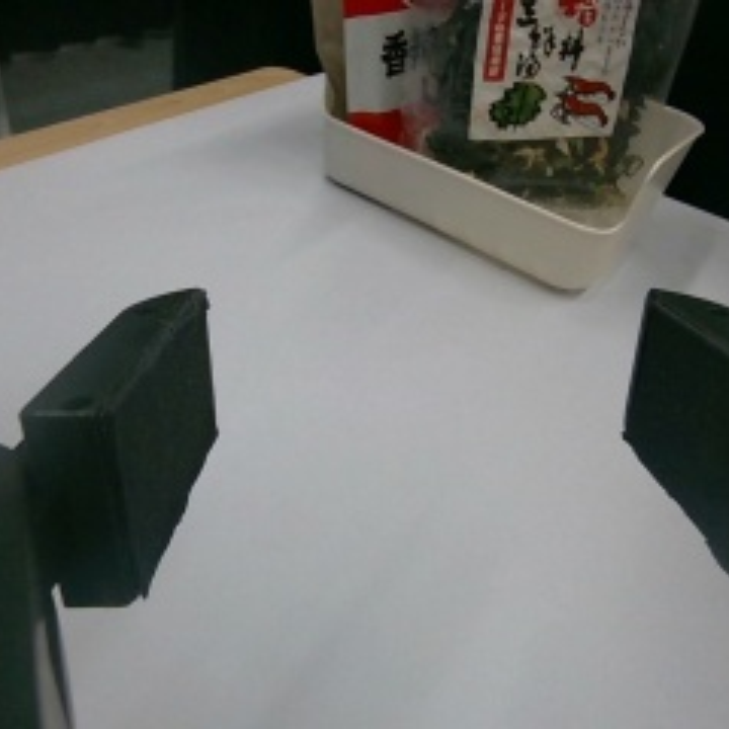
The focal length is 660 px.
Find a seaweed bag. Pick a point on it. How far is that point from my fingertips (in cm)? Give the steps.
Where the fingertips would meet: at (439, 402), depth: about 11.2 cm
Seaweed bag: at (505, 83), depth: about 39.2 cm
Forward = object depth - fingertip depth = 39.2 - 11.2 = 28.0 cm
Right of the fingertips: about 6.7 cm
Down from the fingertips: about -17.4 cm
Distance = sqrt(forward^2 + right^2 + down^2) = sqrt(28.0^2 + 6.7^2 + (-17.4)^2) = 33.6 cm
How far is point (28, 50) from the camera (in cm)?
217.2
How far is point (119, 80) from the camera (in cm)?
223.4
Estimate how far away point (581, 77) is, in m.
0.389
